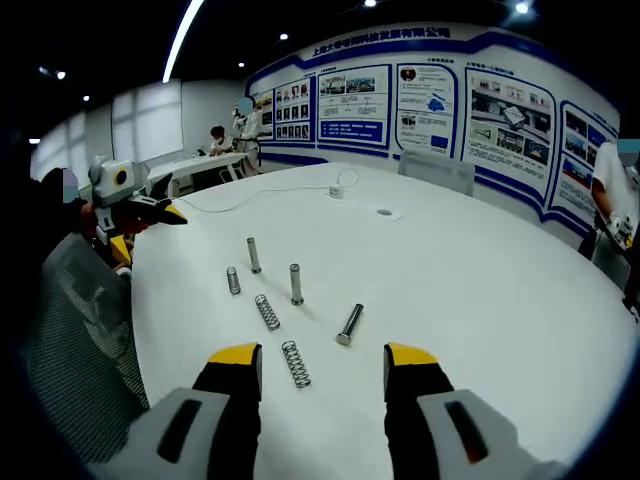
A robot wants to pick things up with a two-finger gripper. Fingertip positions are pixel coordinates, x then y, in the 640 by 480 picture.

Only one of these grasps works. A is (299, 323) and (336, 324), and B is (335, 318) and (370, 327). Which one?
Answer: B

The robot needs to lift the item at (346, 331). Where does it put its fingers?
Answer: [[339, 320], [365, 327]]

